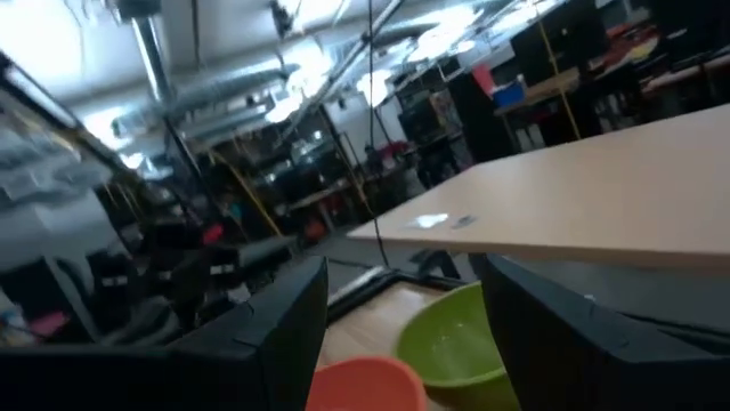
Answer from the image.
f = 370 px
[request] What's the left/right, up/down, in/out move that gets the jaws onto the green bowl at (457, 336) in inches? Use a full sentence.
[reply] Relative to the jaws and in their own frame, the green bowl at (457, 336) is 4.0 inches right, 10.2 inches down and 11.2 inches forward.
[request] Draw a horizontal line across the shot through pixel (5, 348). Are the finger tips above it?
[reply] Yes.
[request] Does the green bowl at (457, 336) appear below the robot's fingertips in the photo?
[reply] Yes.
